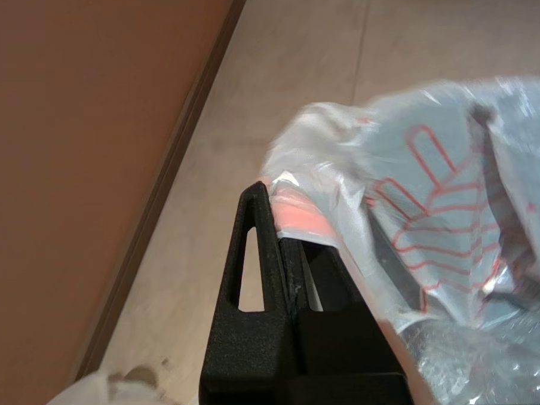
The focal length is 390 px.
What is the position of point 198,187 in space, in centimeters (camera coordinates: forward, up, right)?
(62.4, 2.4, -11.7)

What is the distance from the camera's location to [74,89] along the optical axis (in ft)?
1.599

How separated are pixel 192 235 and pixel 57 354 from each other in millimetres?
239

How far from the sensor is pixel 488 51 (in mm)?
582

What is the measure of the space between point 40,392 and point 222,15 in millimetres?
788

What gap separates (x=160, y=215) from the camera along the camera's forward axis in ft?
2.082

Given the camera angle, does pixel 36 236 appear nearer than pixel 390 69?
Yes

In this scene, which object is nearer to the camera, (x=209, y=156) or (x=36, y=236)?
(x=36, y=236)

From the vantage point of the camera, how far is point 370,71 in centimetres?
63.4

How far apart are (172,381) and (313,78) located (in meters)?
0.518

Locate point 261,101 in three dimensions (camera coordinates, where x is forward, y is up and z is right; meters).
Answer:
(0.687, 0.178, -0.015)

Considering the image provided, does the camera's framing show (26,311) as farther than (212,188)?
No

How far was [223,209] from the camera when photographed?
1.912 ft

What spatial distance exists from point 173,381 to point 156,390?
2.6 cm

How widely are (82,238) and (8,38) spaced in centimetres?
25.1

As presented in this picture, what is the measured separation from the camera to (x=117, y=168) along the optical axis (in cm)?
56.1

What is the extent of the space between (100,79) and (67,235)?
22.2cm

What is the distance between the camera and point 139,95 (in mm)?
603

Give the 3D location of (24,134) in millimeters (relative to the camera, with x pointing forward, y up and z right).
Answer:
(423, 78, -282)

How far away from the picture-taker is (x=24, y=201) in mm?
422

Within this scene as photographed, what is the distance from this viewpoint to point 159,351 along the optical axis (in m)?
0.488
